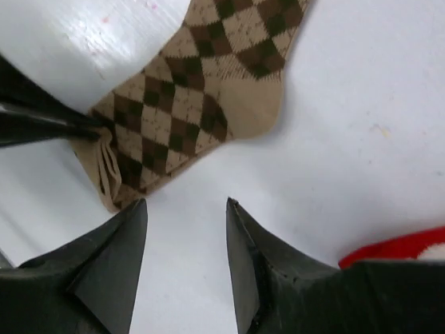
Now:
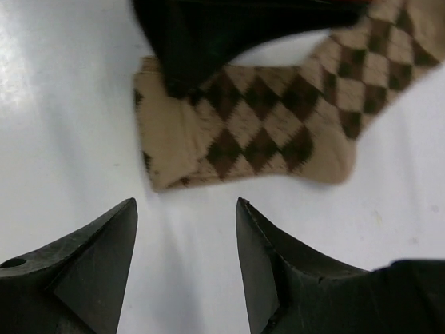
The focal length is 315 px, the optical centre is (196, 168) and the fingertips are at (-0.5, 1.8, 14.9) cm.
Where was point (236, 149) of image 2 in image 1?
[162, 148]
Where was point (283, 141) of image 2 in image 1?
[198, 118]
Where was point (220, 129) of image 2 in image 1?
[141, 140]
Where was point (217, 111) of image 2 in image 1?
[129, 128]
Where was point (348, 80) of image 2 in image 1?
[234, 15]
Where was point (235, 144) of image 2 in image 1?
[157, 145]
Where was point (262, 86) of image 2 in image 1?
[155, 82]
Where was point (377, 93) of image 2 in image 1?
[281, 1]
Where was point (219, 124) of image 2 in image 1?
[137, 137]
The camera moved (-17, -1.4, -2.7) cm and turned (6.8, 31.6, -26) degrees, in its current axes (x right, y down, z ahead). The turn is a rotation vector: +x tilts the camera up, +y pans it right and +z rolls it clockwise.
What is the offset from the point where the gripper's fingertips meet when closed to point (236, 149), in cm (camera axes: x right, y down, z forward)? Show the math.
Same point in image 1: (162, 148)
Lens distortion: small
With the camera's turn undone = (162, 148) rotated by (-6.8, -31.6, 26) degrees = (-32, 123)
Disparity in x = -32 - 236 = -268 px
Pixels from centre = -32 - 196 = -228 px
Depth = (focal length * move right - pixels from centre * move ahead) / disparity = (315 * (-17) - (-228) * (-2.7)) / (-268) = (-5355 - 615.6) / (-268) = -5970.6 / (-268) = 22.3 cm
Right of the camera = (x - centre x) * depth / focal length = (236 - 196) * 22.3 / 315 = 2.8 cm
Down from the camera = (y - centre y) * depth / focal length = (149 - 168) * 22.3 / 315 = -1.3 cm
Offset = (right, down, depth) - fingertips = (2.8, -1.3, 22.3) - (-0.5, 1.8, 14.9) = (3.3, -3.1, 7.4) cm
Would closing now pinch that exact spot? no
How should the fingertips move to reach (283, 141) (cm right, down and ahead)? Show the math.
Same point in image 1: (198, 118)
Lens distortion: small
With the camera's turn undone = (198, 118) rotated by (-6.8, -31.6, 26) degrees = (31, 115)
Disparity in x = 31 - 283 = -252 px
Pixels from centre = 31 - 196 = -165 px
Depth = (focal length * move right - pixels from centre * move ahead) / disparity = (315 * (-17) - (-165) * (-2.7)) / (-252) = (-5355 - 445.5) / (-252) = -5800.5 / (-252) = 23.0 cm
Right of the camera = (x - centre x) * depth / focal length = (283 - 196) * 23.0 / 315 = 6.4 cm
Down from the camera = (y - centre y) * depth / focal length = (141 - 168) * 23.0 / 315 = -2.0 cm
Offset = (right, down, depth) - fingertips = (6.4, -2.0, 23.0) - (-0.5, 1.8, 14.9) = (6.9, -3.8, 8.1) cm
Would closing now pinch that exact spot? no
